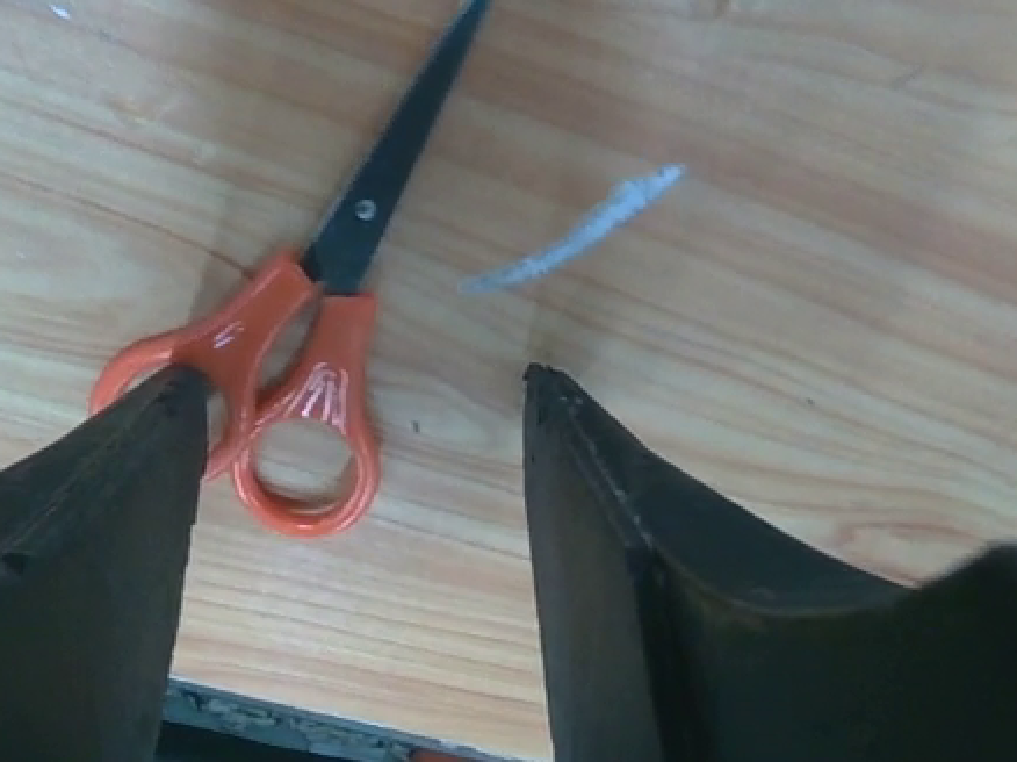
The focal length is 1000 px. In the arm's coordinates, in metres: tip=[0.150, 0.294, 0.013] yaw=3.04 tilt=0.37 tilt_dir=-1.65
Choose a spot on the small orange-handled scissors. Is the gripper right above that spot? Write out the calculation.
Small orange-handled scissors: at (219, 344)
Going straight down, the gripper lands at: (352, 388)
Gap right in the picture ≈ -0.019 m
Gap up in the picture ≈ 0.008 m
Picture right, in the arm's axes = (cos(yaw), sin(yaw)) = (cos(3.04), sin(3.04)) = (-0.995, 0.101)
Picture up, in the arm's axes = (-sin(yaw), cos(yaw)) = (-0.101, -0.995)
Move = gap right × picture right + gap up × picture up = -0.019 × (-0.995, 0.101) + 0.008 × (-0.101, -0.995) = (0.018, -0.010) m
Target = tip + move = (0.150, 0.294) + (0.018, -0.010) = (0.168, 0.284) m
Distance to move = √(0.018² + (-0.010)²) = 0.021 m
Lined up (within 0.02 m)? 0.021 ≥ 0.02, so no
